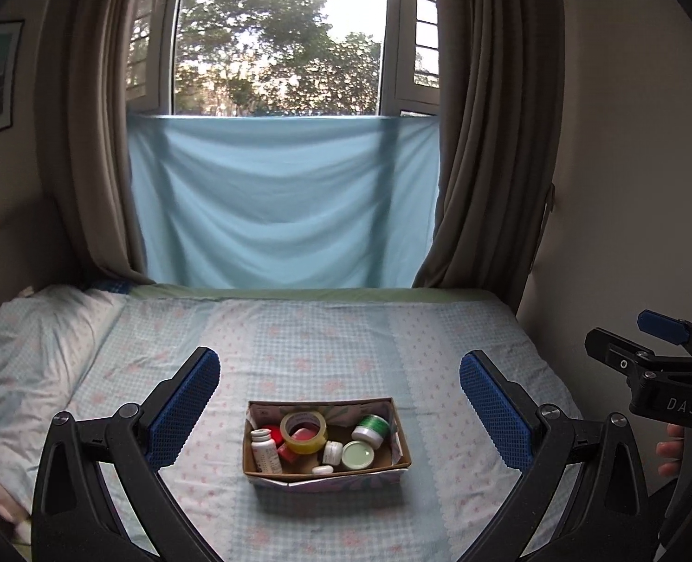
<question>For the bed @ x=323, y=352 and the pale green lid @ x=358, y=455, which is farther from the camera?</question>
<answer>the bed</answer>
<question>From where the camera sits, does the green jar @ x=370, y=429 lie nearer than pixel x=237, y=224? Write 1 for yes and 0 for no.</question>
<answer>1</answer>
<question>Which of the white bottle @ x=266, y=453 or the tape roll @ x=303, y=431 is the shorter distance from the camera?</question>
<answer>the white bottle</answer>
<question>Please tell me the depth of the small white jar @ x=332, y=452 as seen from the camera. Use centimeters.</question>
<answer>approximately 50.8 centimeters</answer>
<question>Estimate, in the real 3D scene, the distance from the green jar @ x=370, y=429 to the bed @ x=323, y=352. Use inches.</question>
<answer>approximately 11.9 inches</answer>
